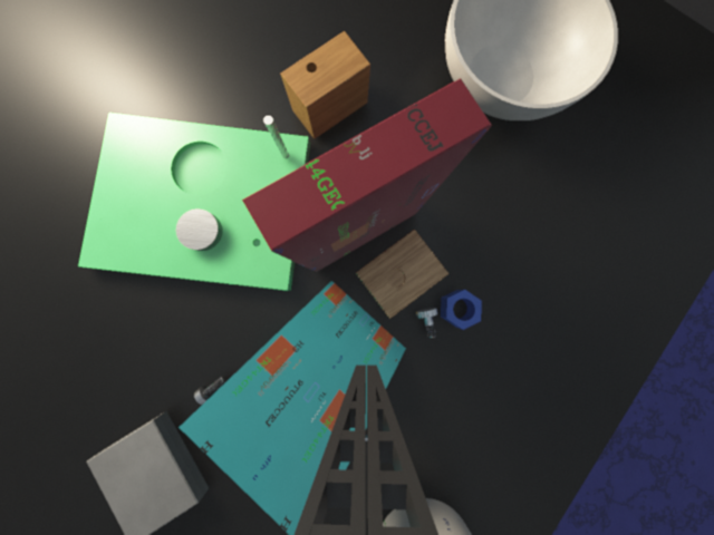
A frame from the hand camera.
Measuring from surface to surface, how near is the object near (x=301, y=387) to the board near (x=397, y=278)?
1 cm

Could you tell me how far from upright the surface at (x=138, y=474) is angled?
90°

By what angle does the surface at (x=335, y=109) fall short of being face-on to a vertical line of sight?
90°

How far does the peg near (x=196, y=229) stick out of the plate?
1 cm

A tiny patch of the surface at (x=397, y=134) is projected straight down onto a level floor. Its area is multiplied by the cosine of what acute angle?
0°

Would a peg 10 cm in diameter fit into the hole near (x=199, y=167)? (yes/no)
No

